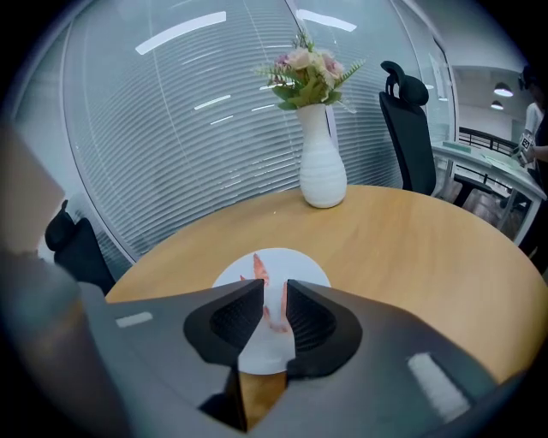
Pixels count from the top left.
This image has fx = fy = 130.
### Relative to the camera, is the spot at x=291, y=176 farther off than the spot at x=331, y=217? Return a boolean.
true

### So how far away from us is the spot at x=328, y=266 in this picture? A rough figure will do.
approx. 159 millimetres

### At what distance from the camera does the spot at x=367, y=162 appear? A rough figure will do.
approx. 533 millimetres

### More than 230 millimetres between the camera and the spot at x=204, y=195? Return a boolean.
true

### distance from camera to the spot at x=250, y=264? A rough figure will do.
approx. 182 millimetres

### Measure the spot at x=204, y=195 to the spot at x=331, y=217, straight line. A rough figure will do.
approx. 432 millimetres

### How far is it from the spot at x=328, y=266 over to the spot at x=291, y=176? A rough figure will do.
approx. 399 millimetres

